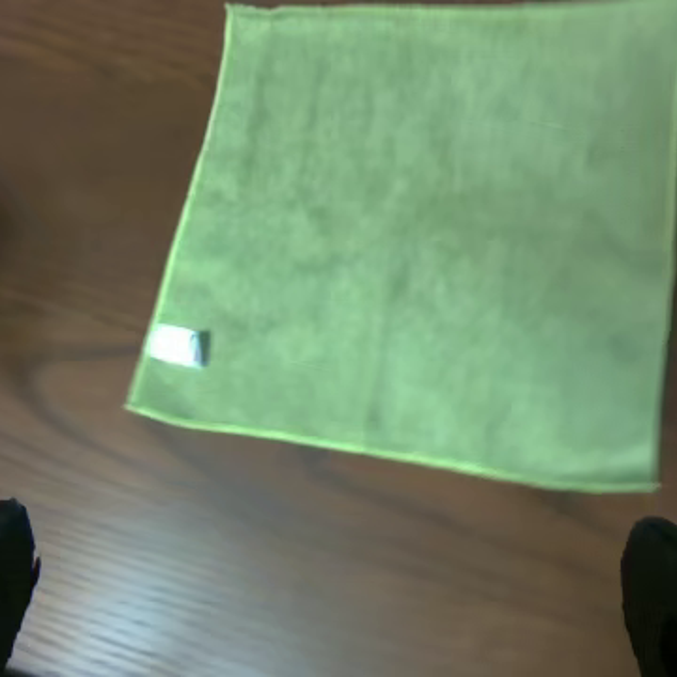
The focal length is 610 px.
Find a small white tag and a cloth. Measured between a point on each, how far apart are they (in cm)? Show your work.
Small white tag: pixel (173, 345), depth ~ 37.8 cm
Cloth: pixel (420, 273), depth ~ 37.3 cm
Gap across the image ~ 15.8 cm
Depth gap = 37.8 - 37.3 = 0.5 cm
Straight-line distance = sqrt(gap across the image**2 + depth gap**2) = sqrt(15.8**2 + 0.5**2) = 15.8 cm
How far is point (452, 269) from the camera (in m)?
0.372
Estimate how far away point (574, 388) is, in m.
0.347
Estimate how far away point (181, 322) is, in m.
0.382
